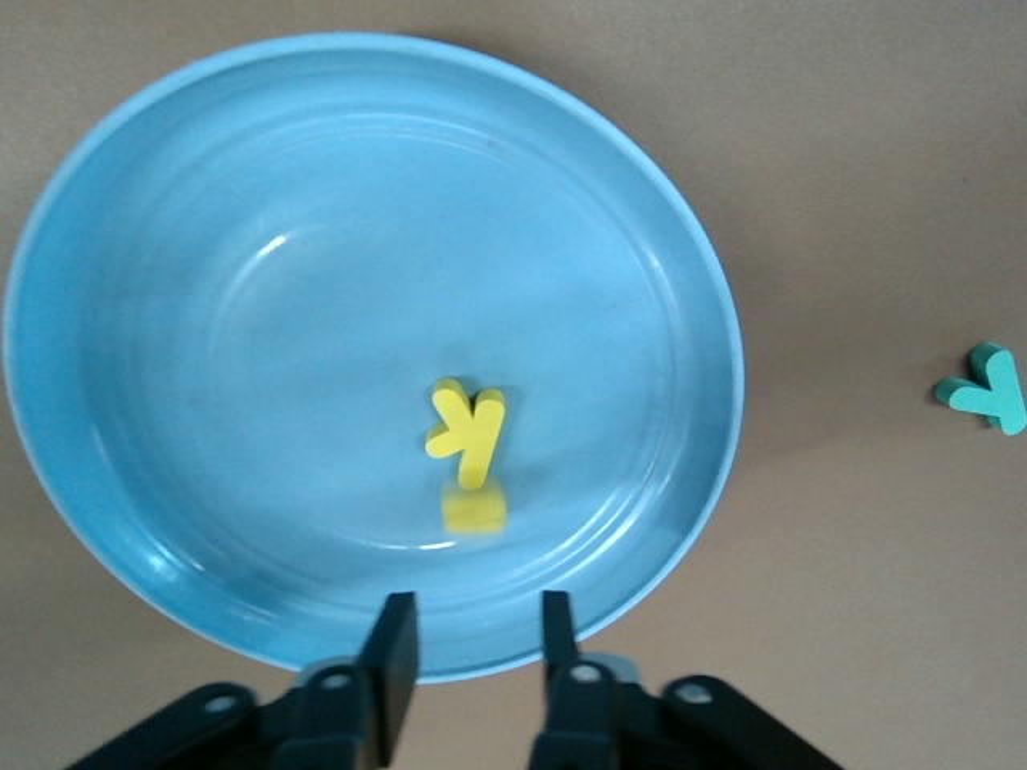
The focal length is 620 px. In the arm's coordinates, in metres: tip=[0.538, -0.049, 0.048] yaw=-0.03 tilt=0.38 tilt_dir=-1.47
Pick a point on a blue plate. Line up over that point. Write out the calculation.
Blue plate: pixel (243, 321)
Where the gripper would land: (479, 519)
Gap right in the image ≈ -0.063 m
Gap up in the image ≈ 0.070 m
Image right, in the arm's axes = (cos(yaw), sin(yaw)) = (cos(-0.03), sin(-0.03)) = (1.000, -0.030)
Image up, in the arm's axes = (-sin(yaw), cos(yaw)) = (0.030, 1.000)
Move = gap right × image right + gap up × image up = -0.063 × (1.000, -0.030) + 0.070 × (0.030, 1.000) = (-0.061, 0.072) m
Target = tip + move = (0.538, -0.049) + (-0.061, 0.072) = (0.477, 0.023) m
Distance to move = √((-0.061)² + 0.072²) = 0.094 m
Already lined up (within 0.02 m)? 0.094 ≥ 0.02, so no
